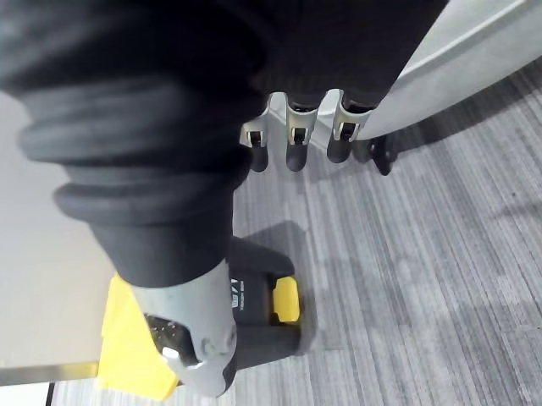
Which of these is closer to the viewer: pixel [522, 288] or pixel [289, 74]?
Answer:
Pixel [289, 74]
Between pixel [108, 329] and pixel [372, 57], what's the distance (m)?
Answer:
0.713 meters
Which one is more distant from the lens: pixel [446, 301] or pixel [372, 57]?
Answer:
Pixel [446, 301]
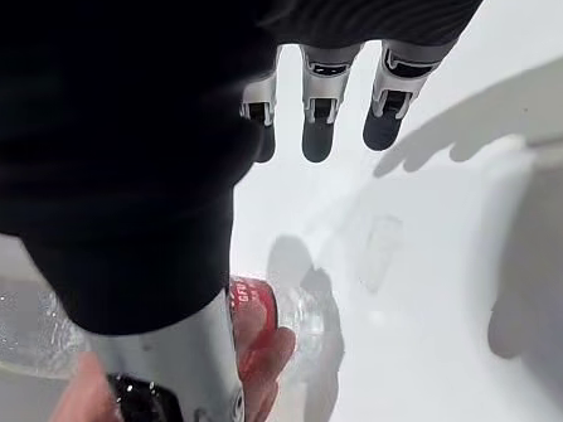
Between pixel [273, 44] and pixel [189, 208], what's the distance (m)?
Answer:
0.027 meters
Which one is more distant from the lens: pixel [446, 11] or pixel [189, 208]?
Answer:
Pixel [446, 11]
